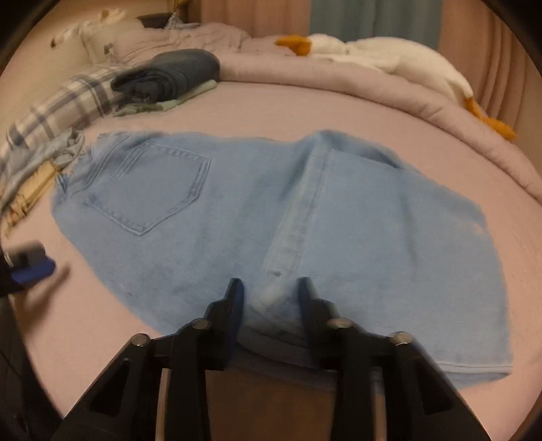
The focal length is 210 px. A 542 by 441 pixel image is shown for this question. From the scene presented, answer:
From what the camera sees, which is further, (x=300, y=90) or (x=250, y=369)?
(x=300, y=90)

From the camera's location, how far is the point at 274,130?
24.1 centimetres

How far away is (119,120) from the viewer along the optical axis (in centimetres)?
33.2

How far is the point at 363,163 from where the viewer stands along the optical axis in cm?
16.7

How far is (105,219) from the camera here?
0.433ft

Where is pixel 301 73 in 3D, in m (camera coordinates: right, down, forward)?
(0.072, -0.360, 0.372)

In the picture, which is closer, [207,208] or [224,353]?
[224,353]

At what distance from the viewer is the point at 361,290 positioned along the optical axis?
0.356 feet

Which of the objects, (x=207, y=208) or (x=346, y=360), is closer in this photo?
(x=346, y=360)

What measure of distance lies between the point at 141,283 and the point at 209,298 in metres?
0.047

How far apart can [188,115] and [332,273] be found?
333 mm

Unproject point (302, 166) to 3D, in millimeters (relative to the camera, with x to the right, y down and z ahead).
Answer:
(26, -52, 161)

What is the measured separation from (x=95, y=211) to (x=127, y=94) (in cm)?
34.4

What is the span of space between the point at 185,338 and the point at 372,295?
0.099 m

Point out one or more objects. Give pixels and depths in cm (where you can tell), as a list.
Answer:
- duvet [338, 84]: 36.3 cm
- jeans [305, 217]: 13.4 cm
- goose toy [389, 57]

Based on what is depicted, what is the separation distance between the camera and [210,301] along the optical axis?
0.105 meters

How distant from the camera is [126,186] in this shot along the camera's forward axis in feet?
0.490

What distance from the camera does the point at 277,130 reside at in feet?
0.795
